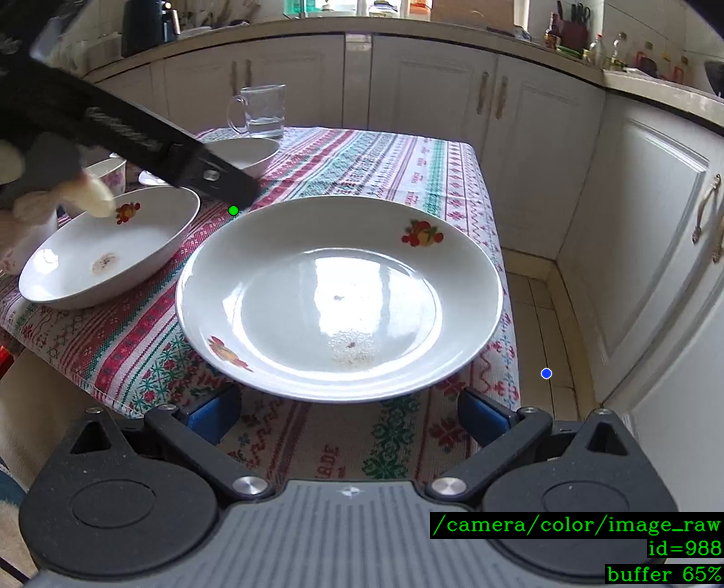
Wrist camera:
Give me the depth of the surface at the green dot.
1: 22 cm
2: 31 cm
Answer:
2
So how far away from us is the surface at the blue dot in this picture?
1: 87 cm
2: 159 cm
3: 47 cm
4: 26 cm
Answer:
1
